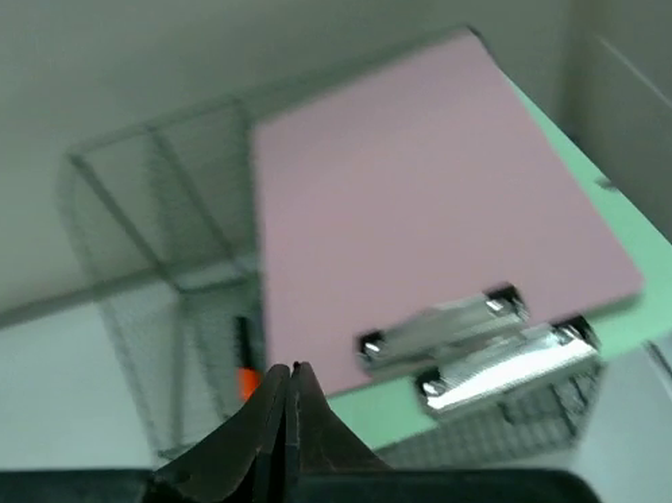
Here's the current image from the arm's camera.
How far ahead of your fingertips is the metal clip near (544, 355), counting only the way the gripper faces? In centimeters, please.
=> Roughly 7.6 cm.
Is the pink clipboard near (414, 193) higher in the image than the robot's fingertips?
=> Yes.
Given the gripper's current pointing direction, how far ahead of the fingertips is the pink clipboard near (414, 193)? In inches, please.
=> Close to 8.8 in.
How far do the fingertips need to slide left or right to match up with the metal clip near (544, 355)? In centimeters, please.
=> 12.7 cm to the right, approximately.
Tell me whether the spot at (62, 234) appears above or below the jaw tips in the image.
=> The spot at (62, 234) appears above the jaw tips in the image.
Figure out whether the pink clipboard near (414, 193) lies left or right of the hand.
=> The answer is right.
